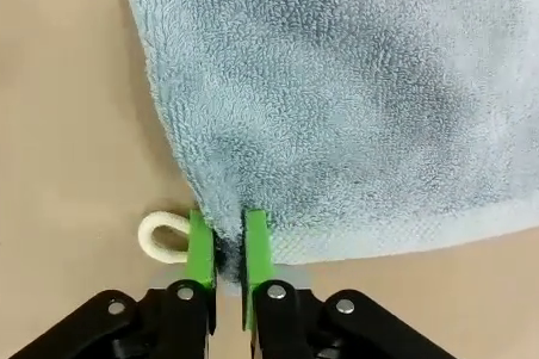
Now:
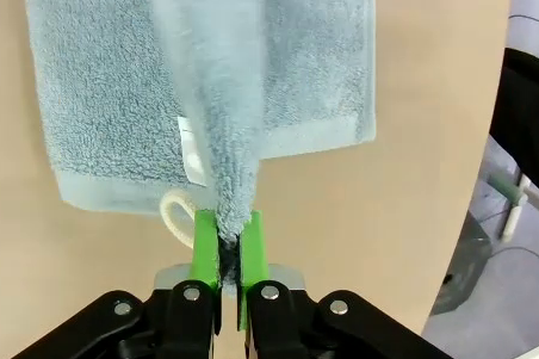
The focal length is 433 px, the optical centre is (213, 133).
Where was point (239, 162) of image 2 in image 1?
moved
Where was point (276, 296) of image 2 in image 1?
on the gripper
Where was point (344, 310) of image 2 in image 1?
on the gripper
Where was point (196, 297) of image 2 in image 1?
on the gripper
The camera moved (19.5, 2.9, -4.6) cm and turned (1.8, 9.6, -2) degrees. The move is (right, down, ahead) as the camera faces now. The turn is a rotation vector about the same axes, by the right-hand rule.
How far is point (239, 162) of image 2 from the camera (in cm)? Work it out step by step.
Same point in image 1: it moved, so can't triangulate
Depth: about 14.6 cm
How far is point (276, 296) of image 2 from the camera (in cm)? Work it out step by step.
Same point in image 1: it moves with the camera, so can't triangulate
Depth: about 10.8 cm
